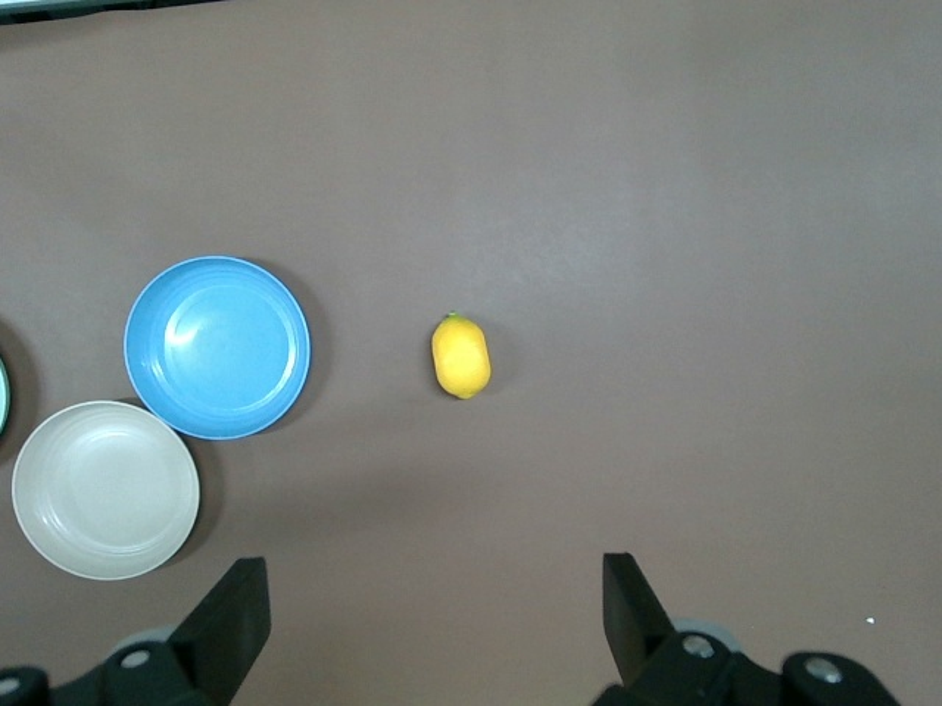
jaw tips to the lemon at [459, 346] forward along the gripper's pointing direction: 426 millimetres
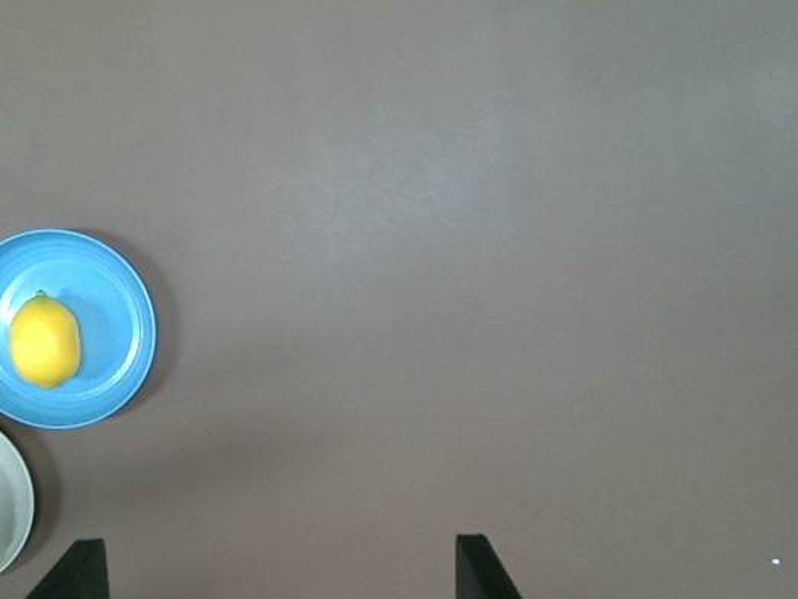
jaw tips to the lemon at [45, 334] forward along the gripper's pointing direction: 381 millimetres
